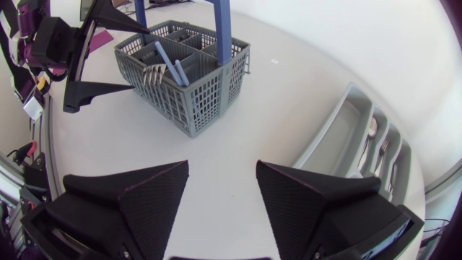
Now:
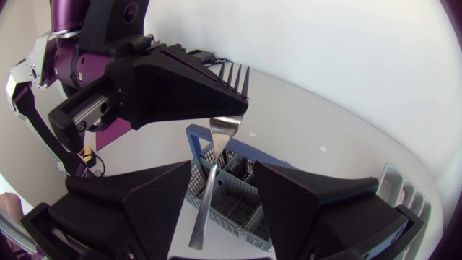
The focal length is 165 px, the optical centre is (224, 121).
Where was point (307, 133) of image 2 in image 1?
[258, 48]
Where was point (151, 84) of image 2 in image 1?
moved
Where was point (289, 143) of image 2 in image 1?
hidden
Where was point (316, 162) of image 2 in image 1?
[265, 70]
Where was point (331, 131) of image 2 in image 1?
[285, 51]
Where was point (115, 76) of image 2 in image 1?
moved
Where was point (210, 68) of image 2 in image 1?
[171, 5]
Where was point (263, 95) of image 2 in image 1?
hidden
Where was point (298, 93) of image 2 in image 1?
[254, 23]
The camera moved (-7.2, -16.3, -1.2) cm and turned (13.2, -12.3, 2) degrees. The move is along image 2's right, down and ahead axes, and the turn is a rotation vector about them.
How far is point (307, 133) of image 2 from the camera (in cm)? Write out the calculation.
Match in image 1: (258, 48)
Lens distortion: too large to triangulate
Depth by eye ≈ 49.1 cm
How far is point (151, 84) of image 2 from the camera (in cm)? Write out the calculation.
Match in image 1: it moved, so can't triangulate
Depth by eye ≈ 10.4 cm
